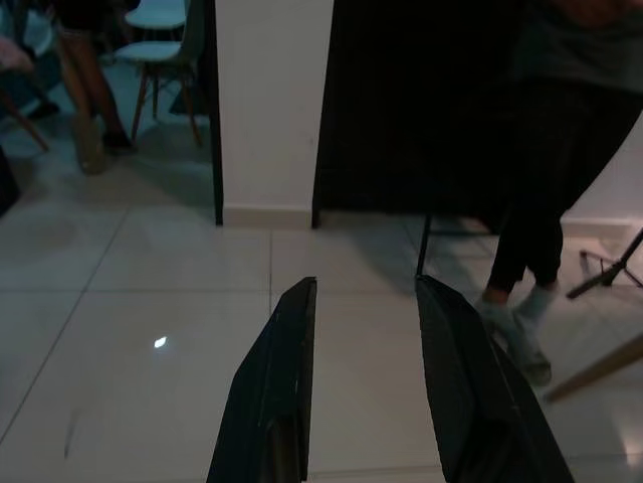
Question: Give the range difference of the spot at pixel (225, 45) relative to the spot at pixel (622, 114).
1) 97.7 cm
2) 22.8 cm
3) 47.2 cm
Answer: 2

Question: Looking at this photo, what's the depth of the spot at pixel (555, 148)?
1) 190.2 cm
2) 89.2 cm
Answer: 2

Question: Pick the nearer of the spot at pixel (541, 291) and the spot at pixel (67, 464).
1) the spot at pixel (541, 291)
2) the spot at pixel (67, 464)
Answer: 2

Question: Verify: the spot at pixel (452, 328) has smaller depth from the camera than the spot at pixel (40, 342).
1) Yes
2) No
Answer: 1

Question: For the log: distance between the spot at pixel (225, 45) and the spot at pixel (622, 114)?
1) 46.3 cm
2) 99.5 cm
Answer: 2

